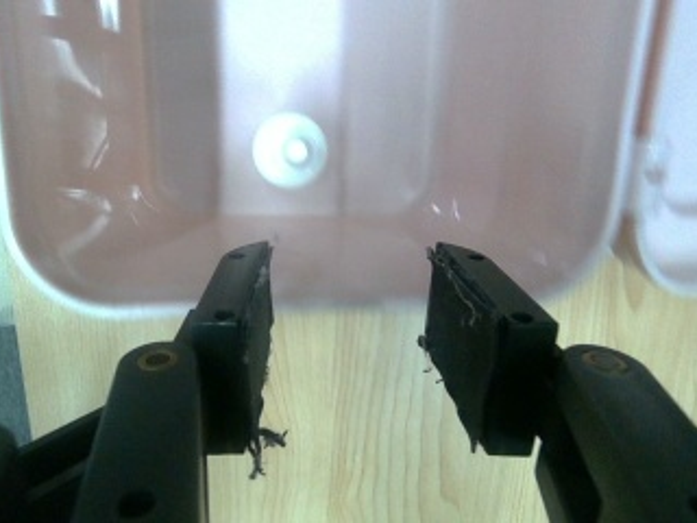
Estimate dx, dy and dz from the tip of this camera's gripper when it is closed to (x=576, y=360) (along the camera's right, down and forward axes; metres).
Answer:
(0.035, 0.008, -0.041)

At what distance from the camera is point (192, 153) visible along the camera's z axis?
22.9cm

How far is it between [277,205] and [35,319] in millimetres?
142

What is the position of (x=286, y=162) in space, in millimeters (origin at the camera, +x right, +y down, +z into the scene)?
(-32, -50, 237)

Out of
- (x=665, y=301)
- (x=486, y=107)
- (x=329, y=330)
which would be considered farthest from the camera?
(x=665, y=301)

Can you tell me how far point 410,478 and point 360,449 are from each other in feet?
0.130

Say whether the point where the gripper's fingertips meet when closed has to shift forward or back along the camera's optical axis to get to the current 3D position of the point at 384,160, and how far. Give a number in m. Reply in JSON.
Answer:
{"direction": "forward", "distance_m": 0.133}

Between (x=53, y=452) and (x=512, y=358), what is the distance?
0.068 m

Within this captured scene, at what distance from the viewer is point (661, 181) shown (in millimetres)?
277

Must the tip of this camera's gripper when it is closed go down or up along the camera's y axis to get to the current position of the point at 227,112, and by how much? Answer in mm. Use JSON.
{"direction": "up", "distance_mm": 80}

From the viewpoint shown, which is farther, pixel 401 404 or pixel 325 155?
pixel 401 404

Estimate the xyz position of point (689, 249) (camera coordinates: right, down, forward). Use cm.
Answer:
(19.6, -0.7, 29.2)

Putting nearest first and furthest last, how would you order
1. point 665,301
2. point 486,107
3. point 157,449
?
point 157,449, point 486,107, point 665,301

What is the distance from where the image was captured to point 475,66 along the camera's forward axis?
224mm

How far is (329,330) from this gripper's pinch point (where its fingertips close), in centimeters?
15.7

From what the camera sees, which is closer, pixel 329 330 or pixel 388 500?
pixel 329 330

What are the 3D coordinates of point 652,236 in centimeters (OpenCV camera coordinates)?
(17.1, -1.4, 28.5)

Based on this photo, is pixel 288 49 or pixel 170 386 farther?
pixel 288 49

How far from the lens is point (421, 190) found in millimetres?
252

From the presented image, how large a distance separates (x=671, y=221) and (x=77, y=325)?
335 millimetres

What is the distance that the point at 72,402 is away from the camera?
25.0 cm

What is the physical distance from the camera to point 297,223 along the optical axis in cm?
24.3

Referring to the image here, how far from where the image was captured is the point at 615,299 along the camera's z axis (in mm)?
292

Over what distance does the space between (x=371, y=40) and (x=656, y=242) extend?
19.9 centimetres

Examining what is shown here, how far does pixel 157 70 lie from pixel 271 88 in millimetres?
54

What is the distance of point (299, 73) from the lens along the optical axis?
0.229 metres

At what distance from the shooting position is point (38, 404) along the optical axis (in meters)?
0.247
